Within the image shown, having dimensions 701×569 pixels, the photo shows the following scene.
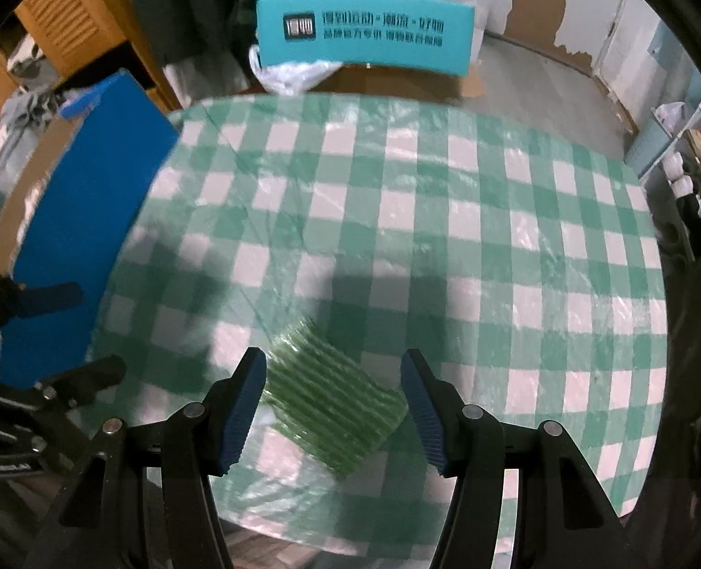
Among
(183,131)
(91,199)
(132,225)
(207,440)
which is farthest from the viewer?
(183,131)

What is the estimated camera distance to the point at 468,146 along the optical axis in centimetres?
24.1

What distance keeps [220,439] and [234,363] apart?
0.150 m

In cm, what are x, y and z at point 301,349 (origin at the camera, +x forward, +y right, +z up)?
(20.5, -3.5, -4.7)

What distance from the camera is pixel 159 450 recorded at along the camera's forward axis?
0.058 metres

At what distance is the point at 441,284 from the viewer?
8.64 inches

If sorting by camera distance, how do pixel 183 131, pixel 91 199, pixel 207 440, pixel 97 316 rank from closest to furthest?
pixel 207 440
pixel 91 199
pixel 97 316
pixel 183 131

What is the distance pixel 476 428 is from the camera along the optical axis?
0.226ft

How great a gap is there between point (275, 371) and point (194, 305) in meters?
0.090

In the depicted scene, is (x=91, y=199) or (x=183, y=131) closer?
(x=91, y=199)

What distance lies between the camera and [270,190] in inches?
9.64

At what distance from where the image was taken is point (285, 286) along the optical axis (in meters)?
0.222

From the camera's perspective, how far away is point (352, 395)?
0.191 meters

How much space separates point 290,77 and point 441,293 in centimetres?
41.4

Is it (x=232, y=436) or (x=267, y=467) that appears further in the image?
(x=267, y=467)

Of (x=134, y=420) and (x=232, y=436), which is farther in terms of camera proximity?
(x=134, y=420)

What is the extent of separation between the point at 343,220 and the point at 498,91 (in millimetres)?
1001

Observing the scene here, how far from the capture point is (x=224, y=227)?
0.773 ft

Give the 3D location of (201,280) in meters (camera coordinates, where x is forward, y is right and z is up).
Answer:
(0.222, -0.125, 0.003)

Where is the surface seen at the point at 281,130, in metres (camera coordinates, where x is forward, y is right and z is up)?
(0.258, -0.068, 0.156)

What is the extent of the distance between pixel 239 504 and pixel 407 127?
349mm

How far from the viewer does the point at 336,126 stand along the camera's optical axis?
25.4 centimetres

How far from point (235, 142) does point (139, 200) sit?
0.117m
